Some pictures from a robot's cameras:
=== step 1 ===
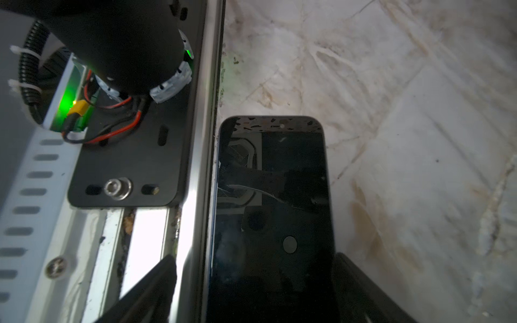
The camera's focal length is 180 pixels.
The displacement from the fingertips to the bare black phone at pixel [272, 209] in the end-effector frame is 1.2 cm right, 1.4 cm up and 2.3 cm forward.
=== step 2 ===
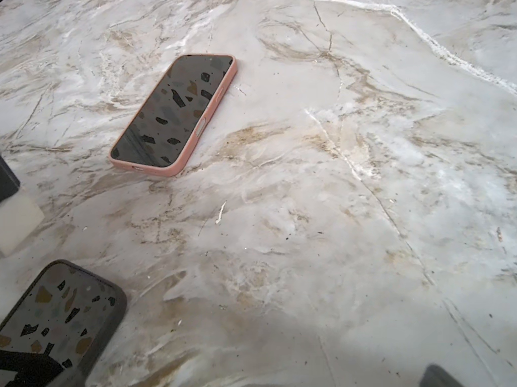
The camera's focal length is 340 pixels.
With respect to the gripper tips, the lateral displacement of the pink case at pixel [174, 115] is 7.0 cm left.
